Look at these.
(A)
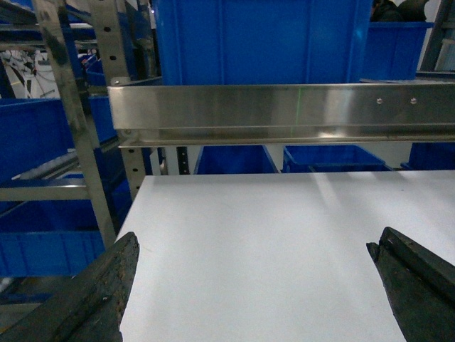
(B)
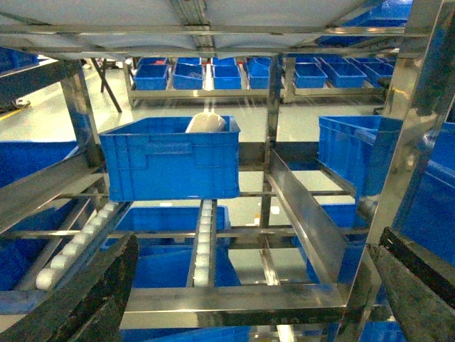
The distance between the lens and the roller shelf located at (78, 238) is 54 centimetres.
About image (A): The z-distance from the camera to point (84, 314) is 7 centimetres.
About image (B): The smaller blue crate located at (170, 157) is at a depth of 65 centimetres.
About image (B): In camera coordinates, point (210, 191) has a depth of 69 centimetres.
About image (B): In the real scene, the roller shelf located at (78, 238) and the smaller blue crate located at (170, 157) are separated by 25 centimetres, point to point.
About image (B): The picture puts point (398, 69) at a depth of 26 centimetres.
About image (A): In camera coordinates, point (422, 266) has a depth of 8 centimetres.
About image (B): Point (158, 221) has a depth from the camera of 124 centimetres.
